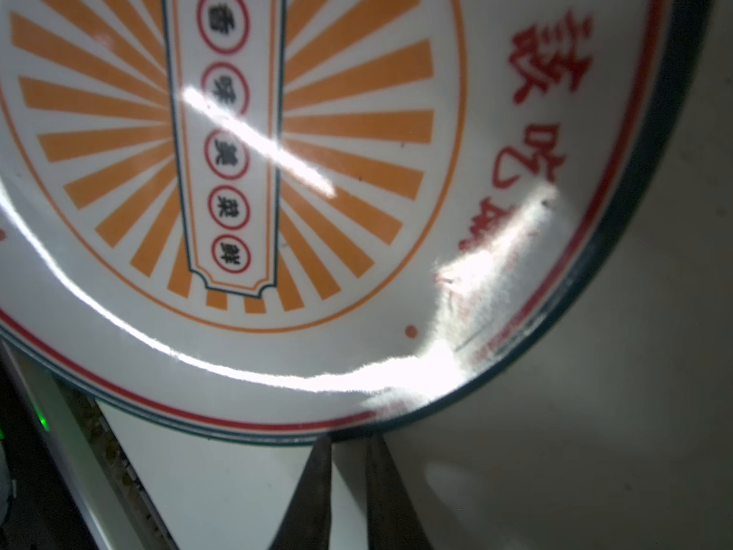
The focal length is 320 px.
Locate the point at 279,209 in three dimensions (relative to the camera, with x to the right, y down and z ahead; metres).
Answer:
(-0.023, -0.016, 0.081)

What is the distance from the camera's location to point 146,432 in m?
0.12

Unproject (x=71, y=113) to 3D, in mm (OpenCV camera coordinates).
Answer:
(-78, -40, 79)

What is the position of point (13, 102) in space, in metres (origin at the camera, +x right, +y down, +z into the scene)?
(-0.091, -0.041, 0.076)

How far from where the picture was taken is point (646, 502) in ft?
0.26

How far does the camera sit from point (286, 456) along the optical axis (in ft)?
0.35

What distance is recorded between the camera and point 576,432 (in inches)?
3.28

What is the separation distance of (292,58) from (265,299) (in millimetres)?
57

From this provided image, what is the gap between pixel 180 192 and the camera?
8.4 cm

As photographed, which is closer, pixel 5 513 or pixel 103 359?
pixel 103 359

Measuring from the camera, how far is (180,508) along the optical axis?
123 millimetres

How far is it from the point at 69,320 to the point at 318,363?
0.272 feet

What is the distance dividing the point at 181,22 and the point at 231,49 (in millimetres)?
13

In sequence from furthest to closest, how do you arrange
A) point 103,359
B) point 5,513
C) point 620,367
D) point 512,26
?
point 5,513
point 103,359
point 620,367
point 512,26

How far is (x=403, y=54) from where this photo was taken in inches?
2.51

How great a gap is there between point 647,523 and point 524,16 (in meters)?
0.11

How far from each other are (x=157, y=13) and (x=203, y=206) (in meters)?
0.04

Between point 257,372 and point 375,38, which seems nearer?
point 375,38

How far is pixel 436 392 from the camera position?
0.275 ft

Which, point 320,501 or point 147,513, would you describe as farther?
point 147,513

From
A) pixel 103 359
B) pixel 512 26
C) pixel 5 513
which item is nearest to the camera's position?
pixel 512 26

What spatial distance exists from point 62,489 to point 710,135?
0.820 ft

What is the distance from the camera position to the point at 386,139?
70 millimetres
